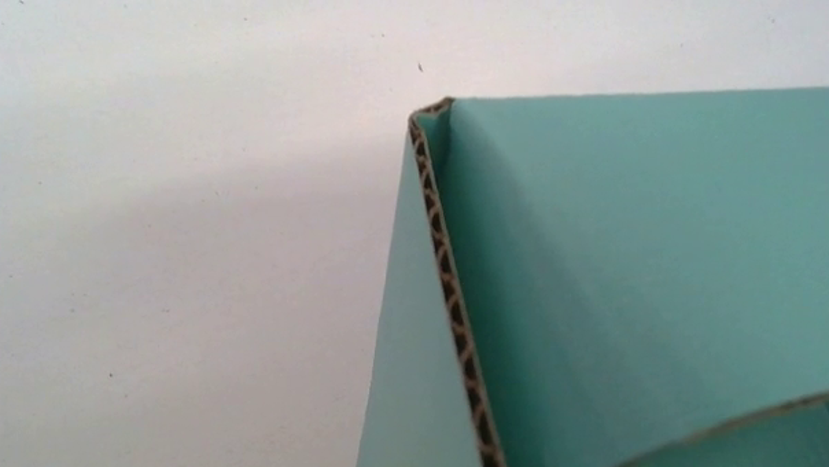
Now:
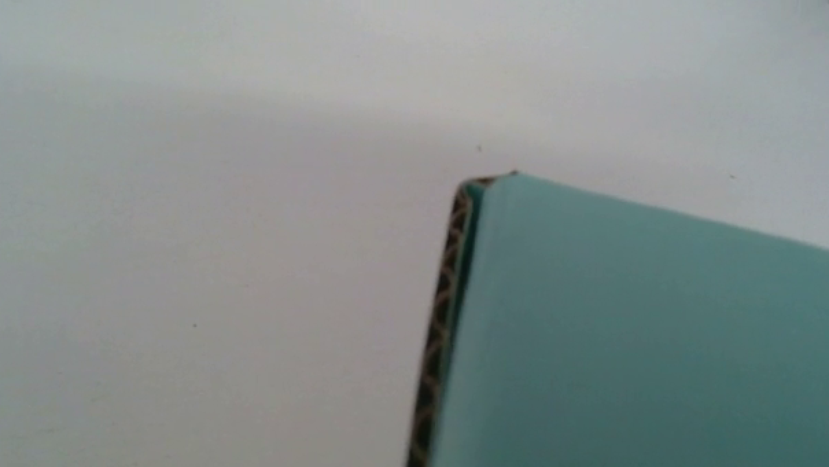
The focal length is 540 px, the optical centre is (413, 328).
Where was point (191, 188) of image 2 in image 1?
[75, 223]
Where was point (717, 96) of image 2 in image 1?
out of view
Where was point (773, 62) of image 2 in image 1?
out of view
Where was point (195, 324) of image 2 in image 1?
[108, 373]
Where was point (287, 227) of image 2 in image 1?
[199, 229]
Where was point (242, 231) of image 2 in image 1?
[144, 250]
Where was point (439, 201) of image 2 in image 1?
[383, 141]
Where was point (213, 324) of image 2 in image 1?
[130, 367]
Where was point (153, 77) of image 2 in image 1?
[7, 118]
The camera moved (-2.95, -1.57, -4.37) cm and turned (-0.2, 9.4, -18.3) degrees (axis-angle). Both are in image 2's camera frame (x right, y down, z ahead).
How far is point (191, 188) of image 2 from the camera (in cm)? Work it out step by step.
In image 1: (75, 223)
Lens distortion: small
Without the rotation = (75, 223) rotated by (0.2, -9.4, 18.3) degrees = (-3, 80)
Shift in x = -3 − 191 = -194 px
Pixels from centre = -3 − 413 = -416 px
Depth = (focal length × move right − pixels from centre × move ahead) ÷ shift = (540 × (-2.95) − (-416) × (-4.37)) ÷ (-194) = (-1593 − 1817.92) ÷ (-194) = -3410.92 ÷ (-194) = 17.6 cm
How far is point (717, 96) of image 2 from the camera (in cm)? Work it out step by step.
In image 1: out of view, so can't triangulate
Depth ≈ 36.6 cm
